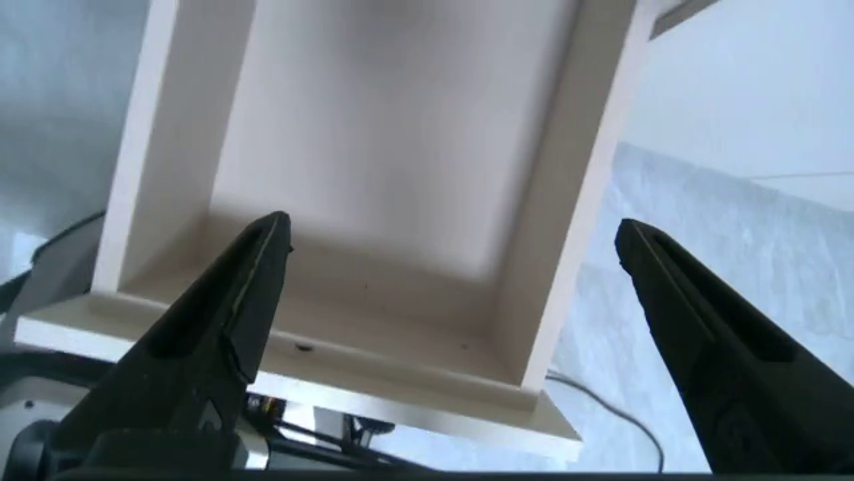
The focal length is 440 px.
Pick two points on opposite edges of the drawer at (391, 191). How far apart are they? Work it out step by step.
Real size ≈ 33.7 cm
Edges: (122, 143), (591, 227)
Size in the image = √((591 - 122)² + (227 - 143)²) = 476 px
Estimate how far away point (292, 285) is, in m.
0.46
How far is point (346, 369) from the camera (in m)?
0.33
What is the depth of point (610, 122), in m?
0.33
